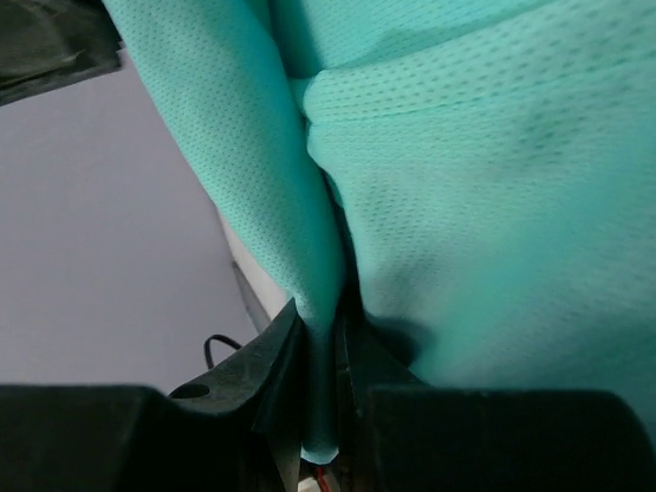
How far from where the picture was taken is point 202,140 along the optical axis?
0.111m

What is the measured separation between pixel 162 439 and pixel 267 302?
0.408 meters

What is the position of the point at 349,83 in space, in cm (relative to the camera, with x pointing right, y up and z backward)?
(0.4, 3.0, -8.7)

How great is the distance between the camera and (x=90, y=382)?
0.607 m

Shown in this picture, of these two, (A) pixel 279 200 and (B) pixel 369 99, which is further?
(A) pixel 279 200

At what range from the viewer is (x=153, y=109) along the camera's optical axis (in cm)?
54.9

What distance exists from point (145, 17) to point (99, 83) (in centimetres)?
49.2

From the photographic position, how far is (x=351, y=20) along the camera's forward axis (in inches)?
3.41

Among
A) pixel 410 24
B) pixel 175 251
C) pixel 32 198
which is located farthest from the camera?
pixel 175 251

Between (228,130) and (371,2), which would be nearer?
(371,2)

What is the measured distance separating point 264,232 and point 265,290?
1.010ft

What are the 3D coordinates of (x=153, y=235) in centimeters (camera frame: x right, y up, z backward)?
(-22.0, 1.3, -58.9)

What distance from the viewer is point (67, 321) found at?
0.577 meters

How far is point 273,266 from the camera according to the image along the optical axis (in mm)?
120

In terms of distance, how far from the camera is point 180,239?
1.981 ft

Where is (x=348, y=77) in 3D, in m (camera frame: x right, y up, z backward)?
(0.004, 0.032, -0.087)

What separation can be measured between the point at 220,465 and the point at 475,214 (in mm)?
51

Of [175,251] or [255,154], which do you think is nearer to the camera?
[255,154]

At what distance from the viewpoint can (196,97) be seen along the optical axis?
107 mm

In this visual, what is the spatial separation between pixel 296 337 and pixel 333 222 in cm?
3.3

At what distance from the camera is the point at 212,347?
26.05 inches

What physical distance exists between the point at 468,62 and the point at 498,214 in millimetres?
22

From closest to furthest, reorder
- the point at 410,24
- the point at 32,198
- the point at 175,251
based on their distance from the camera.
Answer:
the point at 410,24 < the point at 32,198 < the point at 175,251
